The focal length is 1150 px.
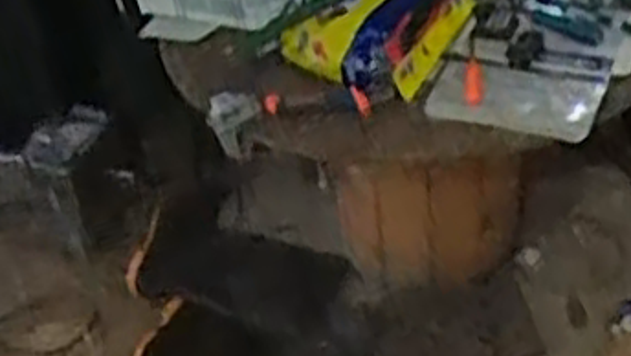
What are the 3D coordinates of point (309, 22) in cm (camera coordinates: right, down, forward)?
(-0.8, -20.3, 151.5)

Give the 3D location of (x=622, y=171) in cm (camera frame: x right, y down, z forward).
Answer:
(57.7, -1.2, 212.7)

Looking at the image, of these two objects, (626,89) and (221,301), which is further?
(221,301)

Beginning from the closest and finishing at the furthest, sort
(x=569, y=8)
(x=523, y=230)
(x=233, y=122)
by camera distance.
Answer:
(x=233, y=122)
(x=569, y=8)
(x=523, y=230)

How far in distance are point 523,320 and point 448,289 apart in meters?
0.244

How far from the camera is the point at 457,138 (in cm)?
144.5

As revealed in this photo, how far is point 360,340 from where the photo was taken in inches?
67.70

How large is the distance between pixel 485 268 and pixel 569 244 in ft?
0.834

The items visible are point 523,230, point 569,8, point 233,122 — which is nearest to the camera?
point 233,122

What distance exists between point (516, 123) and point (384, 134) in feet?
0.610

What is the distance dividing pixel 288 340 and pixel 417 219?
0.866ft

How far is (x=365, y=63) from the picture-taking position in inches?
59.86

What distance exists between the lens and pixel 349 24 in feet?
5.073

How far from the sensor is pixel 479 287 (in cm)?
186.9

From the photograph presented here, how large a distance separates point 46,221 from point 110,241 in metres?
0.174

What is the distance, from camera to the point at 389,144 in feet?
5.054

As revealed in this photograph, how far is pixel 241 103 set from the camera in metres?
1.491

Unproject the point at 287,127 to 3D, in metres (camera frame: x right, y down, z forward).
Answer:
(-0.037, -0.067, 1.526)

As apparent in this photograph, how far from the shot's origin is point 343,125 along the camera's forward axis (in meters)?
1.542

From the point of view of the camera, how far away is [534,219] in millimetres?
1958

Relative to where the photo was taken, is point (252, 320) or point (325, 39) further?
point (252, 320)

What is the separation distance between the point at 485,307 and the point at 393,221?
354 mm
